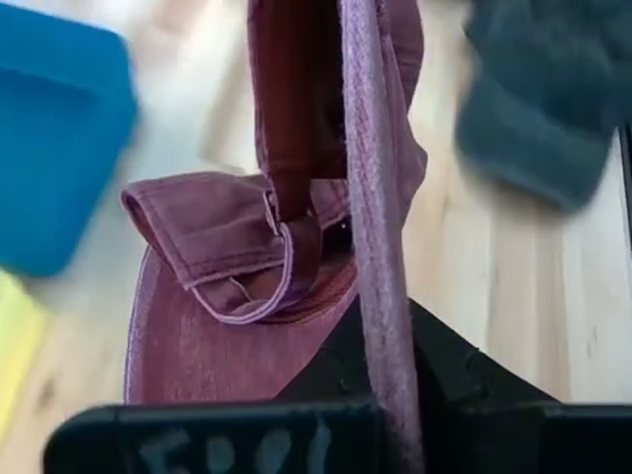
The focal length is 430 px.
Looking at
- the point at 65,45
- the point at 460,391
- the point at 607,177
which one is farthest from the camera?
the point at 607,177

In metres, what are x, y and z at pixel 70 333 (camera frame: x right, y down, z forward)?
(-0.171, 0.068, 0.311)

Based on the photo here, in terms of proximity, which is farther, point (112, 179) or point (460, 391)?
point (112, 179)

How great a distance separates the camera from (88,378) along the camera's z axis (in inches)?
11.84

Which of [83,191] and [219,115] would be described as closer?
[83,191]

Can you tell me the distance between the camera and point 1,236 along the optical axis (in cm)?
33.4

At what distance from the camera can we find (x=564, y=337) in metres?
0.336

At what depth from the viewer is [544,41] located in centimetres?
36.2

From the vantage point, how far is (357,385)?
0.205 feet

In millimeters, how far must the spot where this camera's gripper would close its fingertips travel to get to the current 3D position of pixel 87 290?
284

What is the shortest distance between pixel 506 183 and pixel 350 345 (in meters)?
0.362

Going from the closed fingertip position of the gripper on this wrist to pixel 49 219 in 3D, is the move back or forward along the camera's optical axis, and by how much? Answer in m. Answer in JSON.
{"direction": "forward", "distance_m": 0.184}

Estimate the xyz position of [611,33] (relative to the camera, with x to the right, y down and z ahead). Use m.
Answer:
(0.267, -0.184, 0.362)

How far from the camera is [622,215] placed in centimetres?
38.4

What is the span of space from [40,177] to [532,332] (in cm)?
41.6

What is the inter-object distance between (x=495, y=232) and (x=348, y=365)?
1.106 feet

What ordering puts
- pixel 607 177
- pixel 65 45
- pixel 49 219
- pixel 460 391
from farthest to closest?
pixel 607 177, pixel 65 45, pixel 49 219, pixel 460 391

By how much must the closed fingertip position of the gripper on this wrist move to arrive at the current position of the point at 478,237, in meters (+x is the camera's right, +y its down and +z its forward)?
(0.124, -0.020, 0.256)

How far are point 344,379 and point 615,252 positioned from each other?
408mm

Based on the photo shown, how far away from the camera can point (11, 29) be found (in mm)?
348

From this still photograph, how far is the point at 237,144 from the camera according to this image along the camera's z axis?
1.244 feet

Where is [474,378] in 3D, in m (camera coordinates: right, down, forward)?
(0.024, 0.022, 0.063)

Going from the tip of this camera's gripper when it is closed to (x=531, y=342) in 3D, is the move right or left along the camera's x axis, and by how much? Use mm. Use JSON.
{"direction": "right", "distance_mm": 156}

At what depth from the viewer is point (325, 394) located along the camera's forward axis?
60 millimetres

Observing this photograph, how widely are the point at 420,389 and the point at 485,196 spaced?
0.344 meters

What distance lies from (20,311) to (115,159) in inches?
5.23
